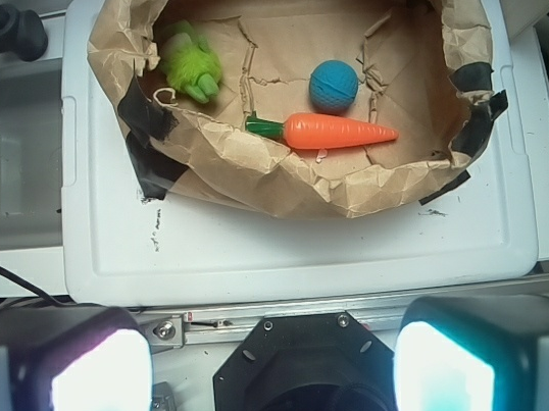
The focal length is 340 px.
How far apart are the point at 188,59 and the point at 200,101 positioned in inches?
1.37

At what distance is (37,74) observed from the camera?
300 millimetres

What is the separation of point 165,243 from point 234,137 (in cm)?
13.7

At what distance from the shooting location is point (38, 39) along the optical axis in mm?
290

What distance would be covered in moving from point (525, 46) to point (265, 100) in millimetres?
252

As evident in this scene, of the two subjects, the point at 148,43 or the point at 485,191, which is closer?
the point at 148,43

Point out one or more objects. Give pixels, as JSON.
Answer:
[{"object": "black hexagonal mount", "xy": [304, 387]}]

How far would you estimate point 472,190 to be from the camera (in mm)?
292

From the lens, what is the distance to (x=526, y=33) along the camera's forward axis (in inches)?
11.95

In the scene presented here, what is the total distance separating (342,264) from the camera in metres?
0.284

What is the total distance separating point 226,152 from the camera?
7.39 inches

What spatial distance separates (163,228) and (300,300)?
0.131 metres

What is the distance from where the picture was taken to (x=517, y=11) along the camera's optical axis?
28.7 cm

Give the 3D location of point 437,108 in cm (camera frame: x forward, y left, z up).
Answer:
(29.2, -14.2, 8.5)

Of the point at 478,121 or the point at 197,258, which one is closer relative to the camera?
the point at 478,121

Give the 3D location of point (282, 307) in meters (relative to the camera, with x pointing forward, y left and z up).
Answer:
(0.280, -0.006, -0.085)

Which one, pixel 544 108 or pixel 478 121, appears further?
pixel 544 108

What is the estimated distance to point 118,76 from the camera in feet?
0.662
